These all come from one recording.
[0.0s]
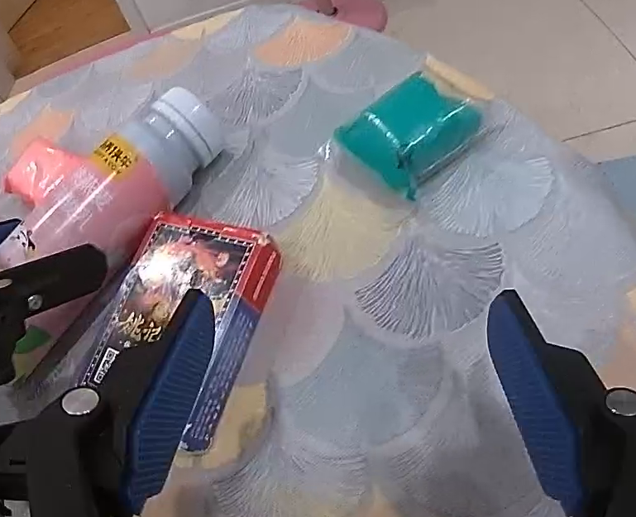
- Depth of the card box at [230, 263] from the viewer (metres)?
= 0.195
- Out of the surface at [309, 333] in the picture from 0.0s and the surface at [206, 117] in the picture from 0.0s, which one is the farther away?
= surface at [206, 117] in the picture from 0.0s
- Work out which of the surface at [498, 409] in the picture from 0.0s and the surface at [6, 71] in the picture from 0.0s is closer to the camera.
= surface at [498, 409] in the picture from 0.0s
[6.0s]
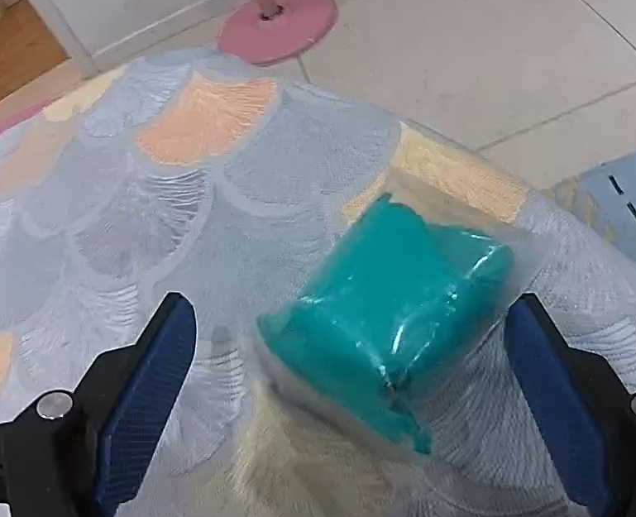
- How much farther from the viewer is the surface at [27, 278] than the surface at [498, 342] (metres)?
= 0.058
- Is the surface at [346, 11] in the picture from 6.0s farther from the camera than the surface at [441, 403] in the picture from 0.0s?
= yes
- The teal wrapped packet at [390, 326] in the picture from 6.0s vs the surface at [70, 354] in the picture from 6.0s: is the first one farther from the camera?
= no
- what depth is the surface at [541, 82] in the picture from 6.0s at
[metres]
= 1.016
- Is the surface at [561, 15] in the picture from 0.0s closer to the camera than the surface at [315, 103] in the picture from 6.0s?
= no
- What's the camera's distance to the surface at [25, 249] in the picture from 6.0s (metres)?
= 0.183
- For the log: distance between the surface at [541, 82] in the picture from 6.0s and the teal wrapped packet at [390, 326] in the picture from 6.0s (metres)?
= 1.106
